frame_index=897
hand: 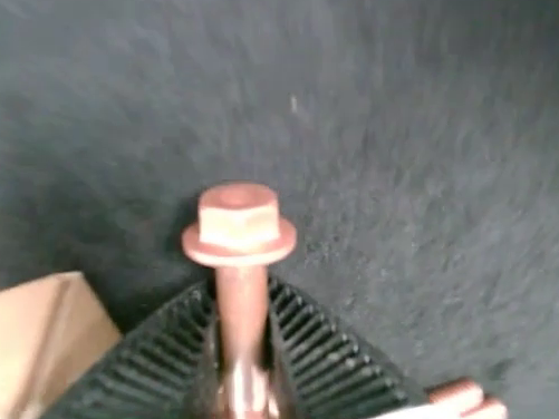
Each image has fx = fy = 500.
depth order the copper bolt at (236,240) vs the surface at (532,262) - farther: The surface at (532,262)
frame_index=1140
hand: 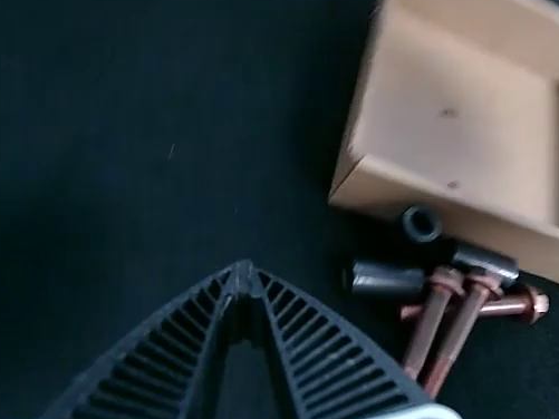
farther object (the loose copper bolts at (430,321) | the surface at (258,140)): The surface at (258,140)
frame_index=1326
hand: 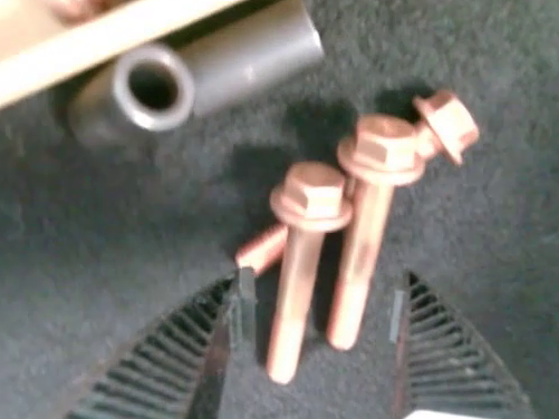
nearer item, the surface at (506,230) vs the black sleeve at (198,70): The black sleeve at (198,70)
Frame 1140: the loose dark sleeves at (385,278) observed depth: 22 cm
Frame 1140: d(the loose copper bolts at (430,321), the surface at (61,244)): 16 cm
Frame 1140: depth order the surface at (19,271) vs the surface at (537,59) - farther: The surface at (537,59)
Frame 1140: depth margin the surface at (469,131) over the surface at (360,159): 7 cm
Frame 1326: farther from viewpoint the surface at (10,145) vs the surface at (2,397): The surface at (2,397)
